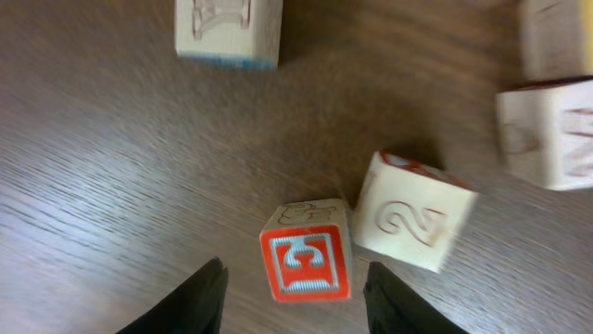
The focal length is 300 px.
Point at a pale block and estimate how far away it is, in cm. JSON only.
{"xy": [544, 111], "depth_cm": 8.6}
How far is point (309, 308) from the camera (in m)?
0.148
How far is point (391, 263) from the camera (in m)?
0.135
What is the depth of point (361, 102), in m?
0.123
